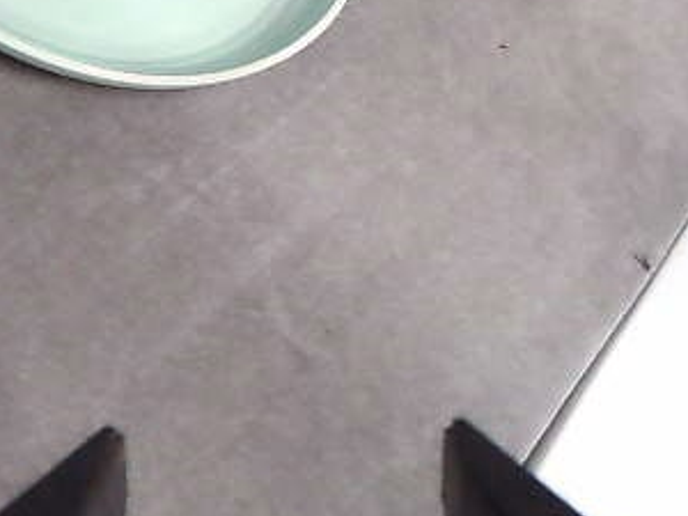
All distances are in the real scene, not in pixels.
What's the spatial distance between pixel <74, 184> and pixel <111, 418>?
My estimate is 3.0 in.

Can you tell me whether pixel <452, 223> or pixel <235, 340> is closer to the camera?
The closer one is pixel <235, 340>.

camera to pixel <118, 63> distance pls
I'd estimate 13.3 in.

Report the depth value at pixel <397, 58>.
16.2 in from the camera.

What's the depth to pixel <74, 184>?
Roughly 12.8 in from the viewpoint.

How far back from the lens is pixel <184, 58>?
Pixel <184, 58> sits about 14.0 in away.

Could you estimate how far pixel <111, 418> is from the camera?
That's 12.0 in.

